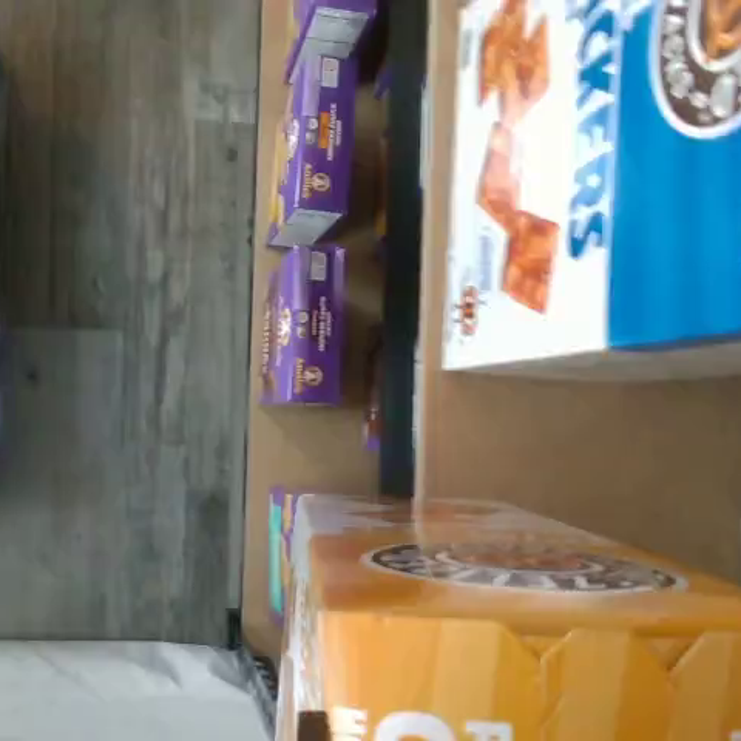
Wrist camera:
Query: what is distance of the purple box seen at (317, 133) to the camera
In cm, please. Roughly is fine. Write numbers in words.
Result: Eighty-two centimetres.
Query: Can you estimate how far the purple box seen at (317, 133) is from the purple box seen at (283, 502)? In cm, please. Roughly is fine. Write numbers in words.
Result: Thirty-five centimetres.
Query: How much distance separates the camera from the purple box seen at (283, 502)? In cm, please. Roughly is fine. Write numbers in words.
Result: Ninety-one centimetres.
